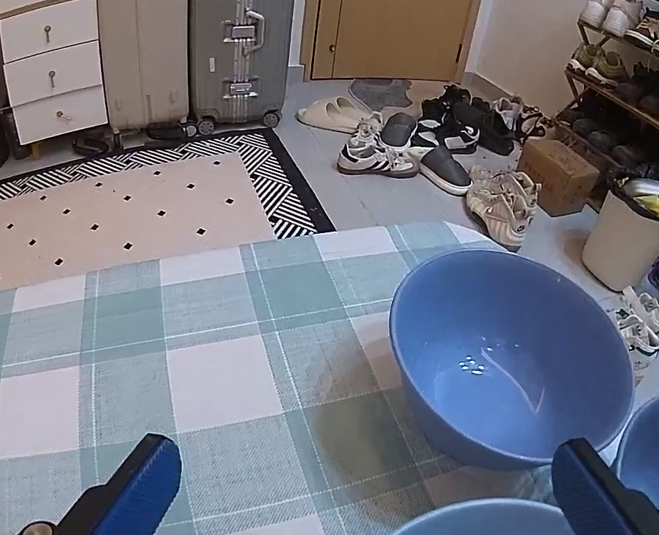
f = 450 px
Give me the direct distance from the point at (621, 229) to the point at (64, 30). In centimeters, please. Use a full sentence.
The direct distance between the point at (621, 229) and the point at (64, 30) works out to 214.7 centimeters.
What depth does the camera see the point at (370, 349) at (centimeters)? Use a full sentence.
The point at (370, 349) has a depth from the camera of 41.8 centimeters.
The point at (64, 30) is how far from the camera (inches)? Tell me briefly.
The depth of the point at (64, 30) is 53.4 inches.
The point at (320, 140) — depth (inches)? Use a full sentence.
Relative to the camera, the point at (320, 140) sits at a depth of 74.7 inches.
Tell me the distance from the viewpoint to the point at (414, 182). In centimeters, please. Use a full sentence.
From the lens, the point at (414, 182) is about 170.4 centimeters away.
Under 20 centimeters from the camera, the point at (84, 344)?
No
